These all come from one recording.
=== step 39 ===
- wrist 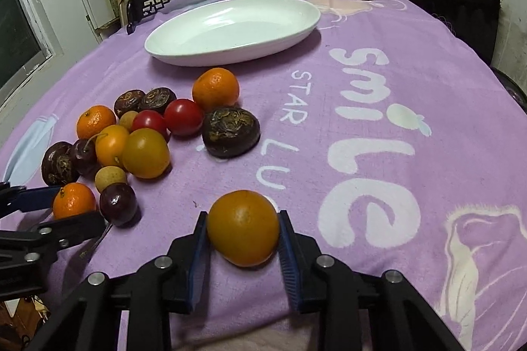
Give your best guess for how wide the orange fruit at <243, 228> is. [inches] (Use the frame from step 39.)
1.3 inches

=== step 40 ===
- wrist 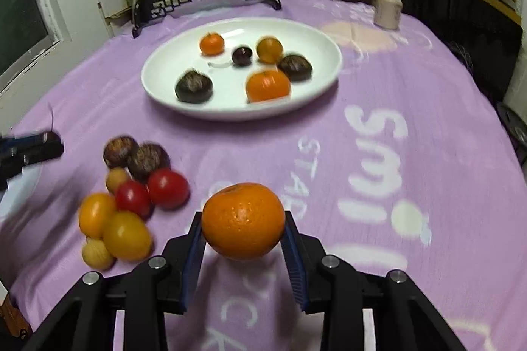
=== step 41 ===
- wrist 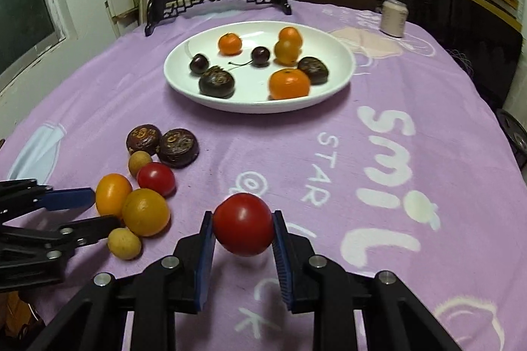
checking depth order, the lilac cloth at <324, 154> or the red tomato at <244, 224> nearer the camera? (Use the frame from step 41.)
the red tomato

